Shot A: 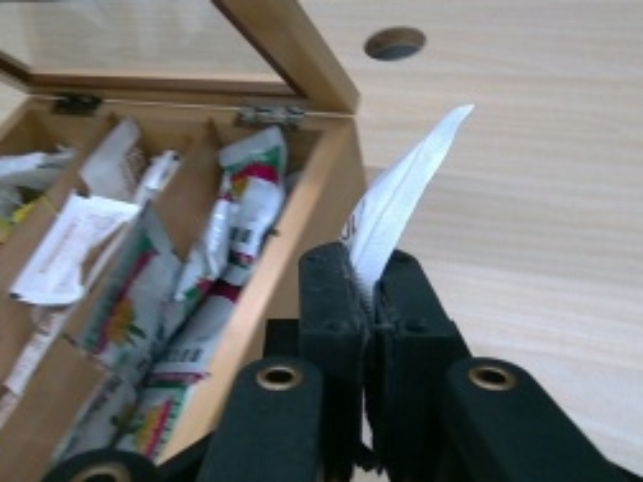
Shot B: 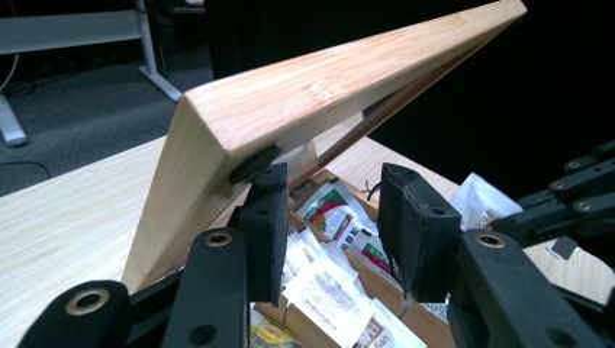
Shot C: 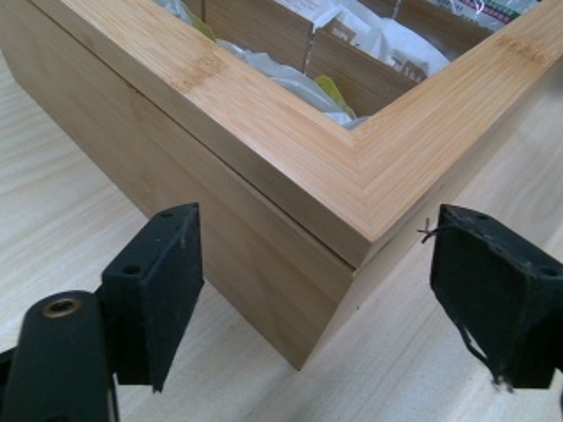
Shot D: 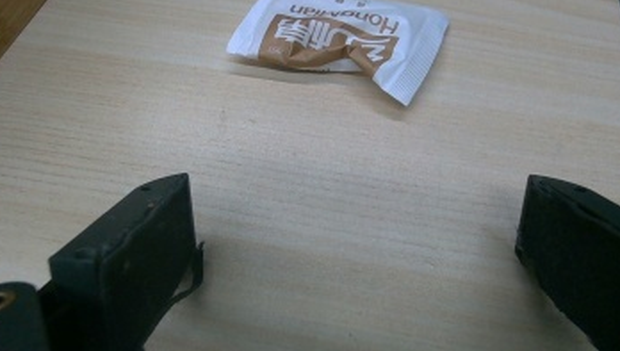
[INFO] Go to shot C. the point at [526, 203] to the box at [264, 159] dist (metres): 0.196
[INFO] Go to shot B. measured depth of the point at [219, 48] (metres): 1.371
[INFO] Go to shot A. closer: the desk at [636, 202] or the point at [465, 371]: point at [465, 371]
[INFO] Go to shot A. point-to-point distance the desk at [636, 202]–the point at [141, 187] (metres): 0.275
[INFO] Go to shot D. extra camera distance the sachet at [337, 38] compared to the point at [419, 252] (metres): 0.027
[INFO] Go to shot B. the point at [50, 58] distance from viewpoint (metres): 1.852
